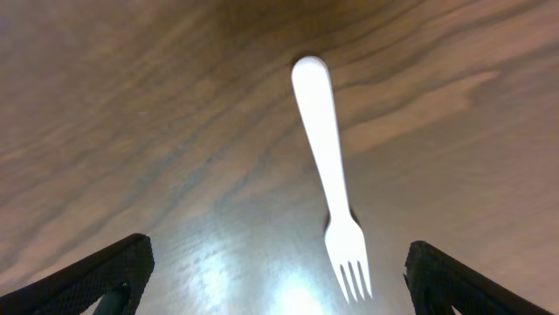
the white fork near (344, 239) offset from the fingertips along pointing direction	82 millimetres.
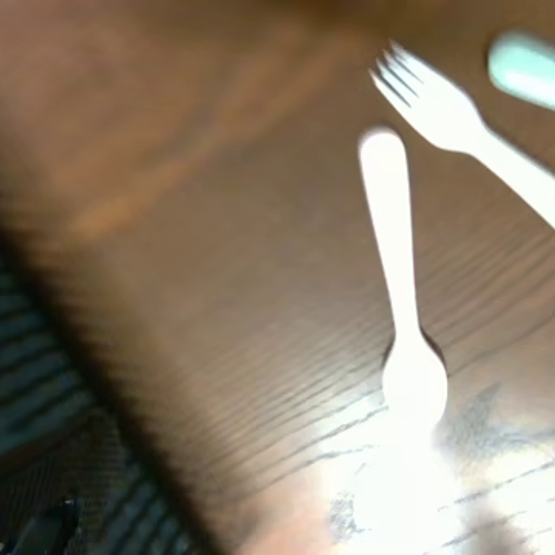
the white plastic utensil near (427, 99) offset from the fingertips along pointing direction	188 millimetres.
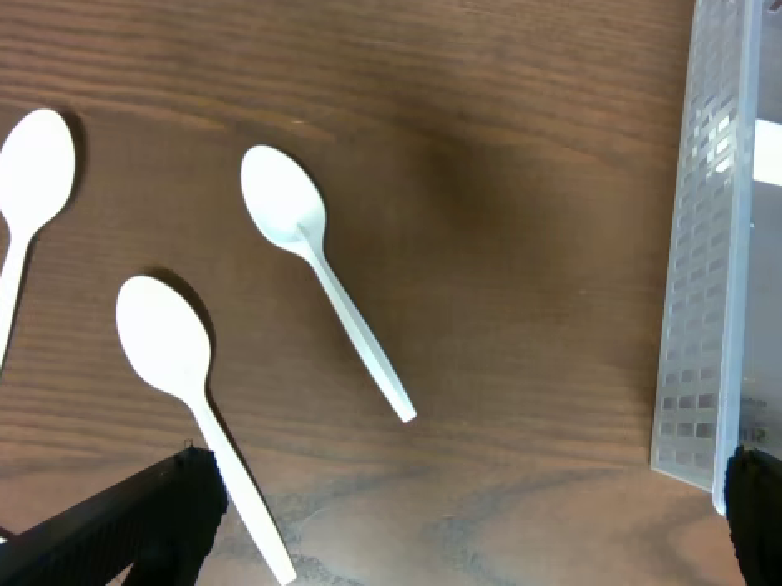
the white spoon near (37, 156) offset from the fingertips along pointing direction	215 millimetres.
